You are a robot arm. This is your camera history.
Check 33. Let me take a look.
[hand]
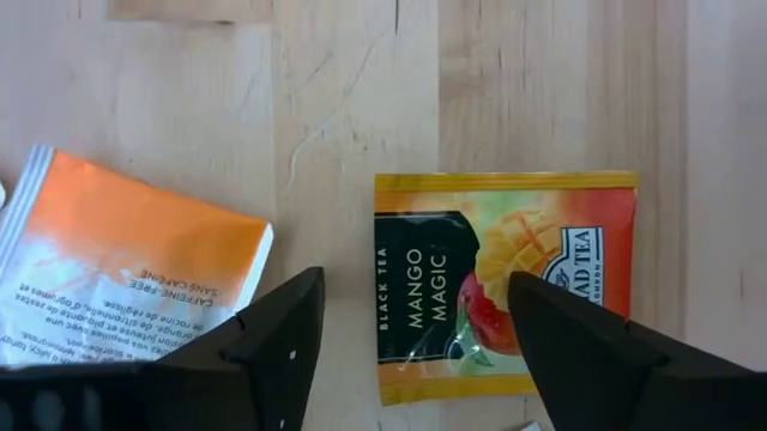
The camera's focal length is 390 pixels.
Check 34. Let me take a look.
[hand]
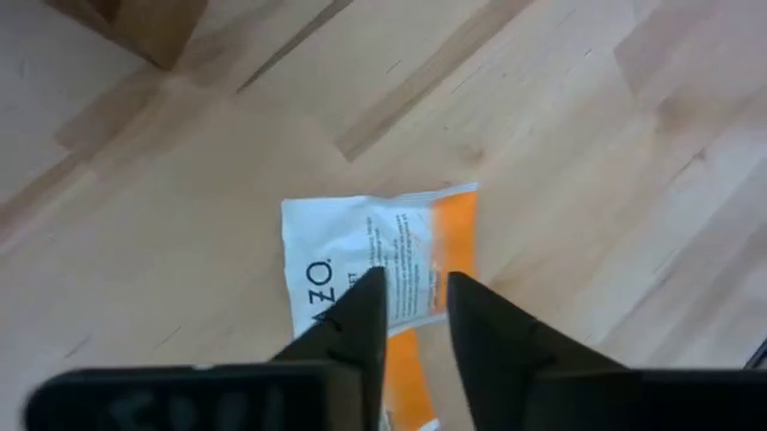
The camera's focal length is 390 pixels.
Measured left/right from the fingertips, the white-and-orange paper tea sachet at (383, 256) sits 0.5 inches left.
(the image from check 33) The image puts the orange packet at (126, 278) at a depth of 4.0 inches.
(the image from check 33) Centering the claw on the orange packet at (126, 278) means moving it 3.1 inches left and 0.2 inches up.
